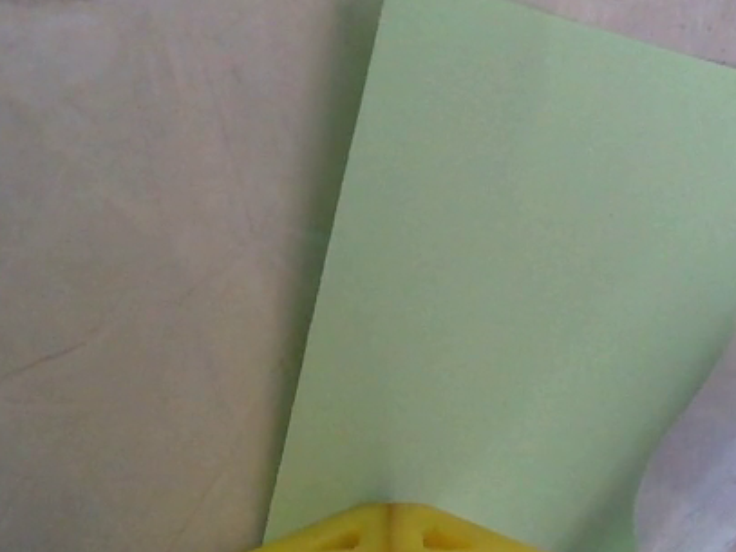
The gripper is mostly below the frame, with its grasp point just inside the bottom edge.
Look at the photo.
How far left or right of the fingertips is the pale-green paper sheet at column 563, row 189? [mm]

Roughly 22 mm right for the pale-green paper sheet at column 563, row 189.

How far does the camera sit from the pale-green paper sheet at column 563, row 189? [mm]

91 mm.

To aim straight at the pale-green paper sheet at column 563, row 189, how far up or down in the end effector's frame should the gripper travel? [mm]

Roughly 42 mm up.

